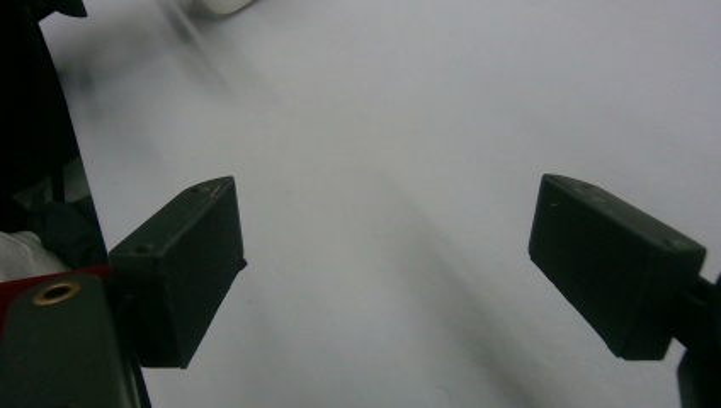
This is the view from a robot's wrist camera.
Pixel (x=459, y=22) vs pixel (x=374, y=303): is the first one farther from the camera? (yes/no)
yes

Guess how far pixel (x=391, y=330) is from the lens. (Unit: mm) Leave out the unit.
150

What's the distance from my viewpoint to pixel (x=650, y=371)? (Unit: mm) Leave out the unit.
121

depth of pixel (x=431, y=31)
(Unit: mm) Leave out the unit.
244

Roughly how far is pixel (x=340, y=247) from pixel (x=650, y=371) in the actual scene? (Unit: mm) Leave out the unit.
124

